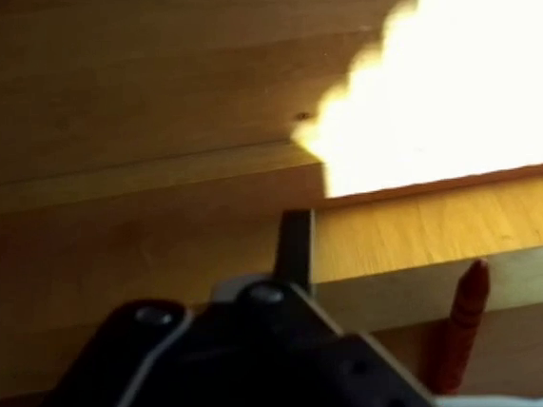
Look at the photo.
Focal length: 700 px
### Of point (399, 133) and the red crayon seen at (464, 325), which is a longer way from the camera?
Point (399, 133).

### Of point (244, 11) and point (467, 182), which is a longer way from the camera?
Point (467, 182).

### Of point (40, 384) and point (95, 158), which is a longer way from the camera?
Point (95, 158).

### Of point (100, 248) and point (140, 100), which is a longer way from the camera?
Point (100, 248).

